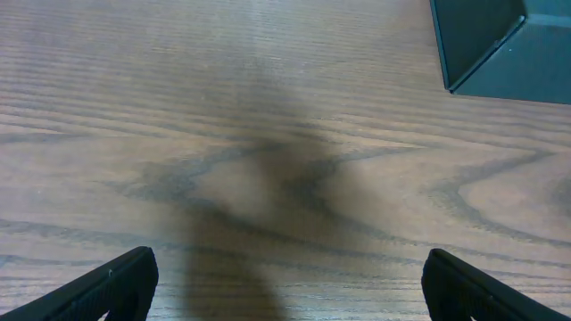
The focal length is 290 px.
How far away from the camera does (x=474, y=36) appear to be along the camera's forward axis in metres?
0.219

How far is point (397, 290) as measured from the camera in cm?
18.9

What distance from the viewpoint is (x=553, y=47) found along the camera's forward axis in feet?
0.637

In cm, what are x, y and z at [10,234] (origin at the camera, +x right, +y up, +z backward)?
(-17.4, -4.6, -18.0)

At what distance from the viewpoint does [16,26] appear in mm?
232

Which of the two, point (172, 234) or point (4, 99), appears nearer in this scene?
point (172, 234)

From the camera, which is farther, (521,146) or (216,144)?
(521,146)

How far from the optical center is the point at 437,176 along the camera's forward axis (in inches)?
8.67

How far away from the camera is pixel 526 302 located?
0.061m

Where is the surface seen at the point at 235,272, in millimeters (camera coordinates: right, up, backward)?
(-34, -71, -184)

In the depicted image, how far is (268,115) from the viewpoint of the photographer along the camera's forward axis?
224 mm

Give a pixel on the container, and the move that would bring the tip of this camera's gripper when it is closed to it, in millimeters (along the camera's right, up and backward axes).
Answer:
[504, 45], offset (147, 112, -98)

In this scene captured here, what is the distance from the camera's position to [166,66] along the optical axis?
0.759 ft

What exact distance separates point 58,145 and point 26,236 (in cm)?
6.2

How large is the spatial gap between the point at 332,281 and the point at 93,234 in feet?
0.515

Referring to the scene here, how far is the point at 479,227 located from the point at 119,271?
0.745 ft

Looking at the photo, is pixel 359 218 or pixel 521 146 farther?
pixel 521 146

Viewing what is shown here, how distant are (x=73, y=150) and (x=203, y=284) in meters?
0.131
